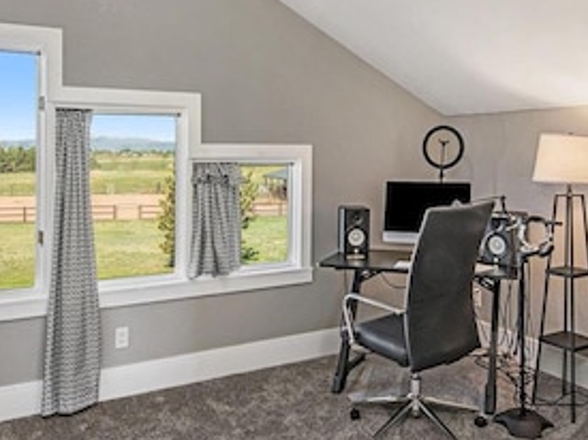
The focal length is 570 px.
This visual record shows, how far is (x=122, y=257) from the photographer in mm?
3350

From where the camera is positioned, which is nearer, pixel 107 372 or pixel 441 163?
pixel 107 372

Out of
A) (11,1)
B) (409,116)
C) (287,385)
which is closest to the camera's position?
(11,1)

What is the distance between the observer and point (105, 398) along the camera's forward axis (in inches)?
127

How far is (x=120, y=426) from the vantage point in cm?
295

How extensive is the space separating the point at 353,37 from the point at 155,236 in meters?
1.76

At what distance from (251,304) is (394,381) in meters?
0.99

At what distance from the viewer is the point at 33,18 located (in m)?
2.90

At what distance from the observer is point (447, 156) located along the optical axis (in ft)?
13.6

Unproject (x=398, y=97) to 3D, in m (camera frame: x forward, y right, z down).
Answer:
(4.01, 0.76, -0.89)

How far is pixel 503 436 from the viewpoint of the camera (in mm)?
2754

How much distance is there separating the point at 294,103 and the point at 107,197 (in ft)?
4.20

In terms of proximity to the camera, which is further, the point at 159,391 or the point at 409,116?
the point at 409,116

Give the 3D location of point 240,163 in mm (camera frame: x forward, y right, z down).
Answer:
(3544, -322, -365)

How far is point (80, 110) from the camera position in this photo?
3041mm

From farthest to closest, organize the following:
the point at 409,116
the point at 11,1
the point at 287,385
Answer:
the point at 409,116, the point at 287,385, the point at 11,1

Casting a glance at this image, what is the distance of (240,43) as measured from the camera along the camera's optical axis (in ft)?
11.3

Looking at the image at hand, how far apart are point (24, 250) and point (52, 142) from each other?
60 centimetres

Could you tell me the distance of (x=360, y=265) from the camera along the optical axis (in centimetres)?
327

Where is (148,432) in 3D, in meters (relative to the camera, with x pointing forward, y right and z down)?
(2.88, -0.69, 1.01)

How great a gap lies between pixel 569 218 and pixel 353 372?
5.23 feet

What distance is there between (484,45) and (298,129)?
1.26 metres

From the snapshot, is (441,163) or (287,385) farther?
(441,163)
